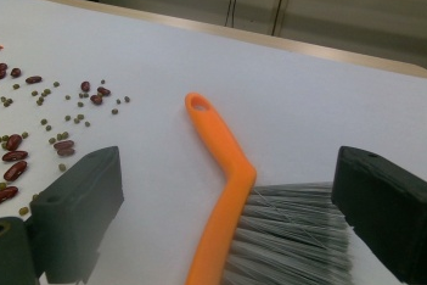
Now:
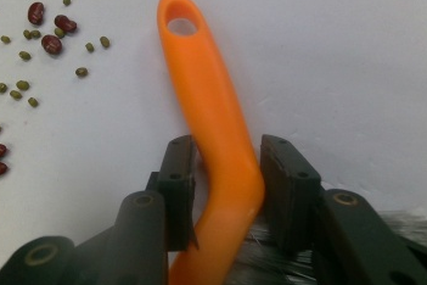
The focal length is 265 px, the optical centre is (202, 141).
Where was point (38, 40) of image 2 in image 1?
[87, 98]
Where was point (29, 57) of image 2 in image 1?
[83, 105]
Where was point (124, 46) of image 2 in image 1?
[138, 101]
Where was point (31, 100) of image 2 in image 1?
[86, 123]
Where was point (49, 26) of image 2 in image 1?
[94, 91]
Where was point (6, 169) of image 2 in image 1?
[74, 151]
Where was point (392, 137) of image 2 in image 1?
[278, 137]
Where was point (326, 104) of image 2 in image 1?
[246, 125]
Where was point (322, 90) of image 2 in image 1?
[244, 120]
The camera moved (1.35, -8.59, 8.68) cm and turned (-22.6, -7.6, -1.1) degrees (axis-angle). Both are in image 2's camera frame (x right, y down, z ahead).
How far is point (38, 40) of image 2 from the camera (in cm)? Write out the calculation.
Same point in image 1: (87, 98)
Lens distortion: small
Corrected for the turn = (87, 98) rotated by (22.6, 7.6, 1.1) degrees = (115, -20)
Shift in x = 115 − 38 = 77 px
Pixels from centre = 115 − 202 = -87 px
Depth = (focal length × move right − pixels from centre × move ahead) ÷ shift = (265 × 1.35 − (-87) × 8.68) ÷ 77 = (357.75 − (-755.16)) ÷ 77 = 1112.91 ÷ 77 = 14.5 cm
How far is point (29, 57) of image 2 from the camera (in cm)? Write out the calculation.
Same point in image 1: (83, 105)
Lens distortion: small
Corrected for the turn = (83, 105) rotated by (22.6, 7.6, 1.1) degrees = (112, -11)
Shift in x = 112 − 29 = 83 px
Pixels from centre = 112 − 202 = -90 px
Depth = (focal length × move right − pixels from centre × move ahead) ÷ shift = (265 × 1.35 − (-90) × 8.68) ÷ 83 = (357.75 − (-781.2)) ÷ 83 = 1138.95 ÷ 83 = 13.7 cm
